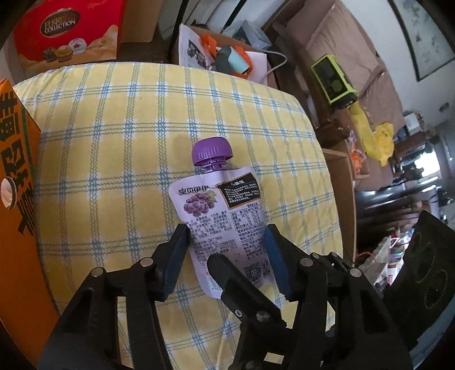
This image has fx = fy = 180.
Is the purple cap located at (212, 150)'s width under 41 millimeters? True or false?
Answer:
true
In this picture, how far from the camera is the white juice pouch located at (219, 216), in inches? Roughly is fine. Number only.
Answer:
5
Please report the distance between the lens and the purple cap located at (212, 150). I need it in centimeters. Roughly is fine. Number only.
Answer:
12
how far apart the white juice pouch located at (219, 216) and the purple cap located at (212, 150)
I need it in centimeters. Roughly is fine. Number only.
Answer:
5
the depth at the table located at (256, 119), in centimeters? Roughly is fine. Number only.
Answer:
19
